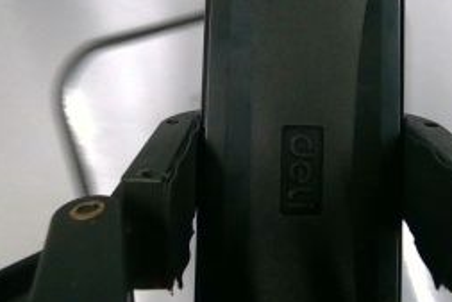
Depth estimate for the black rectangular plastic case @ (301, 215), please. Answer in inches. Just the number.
3.1
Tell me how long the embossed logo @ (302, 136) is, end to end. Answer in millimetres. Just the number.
18
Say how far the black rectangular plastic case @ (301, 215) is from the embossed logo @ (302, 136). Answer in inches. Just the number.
0.6
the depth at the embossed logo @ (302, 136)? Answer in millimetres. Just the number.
80
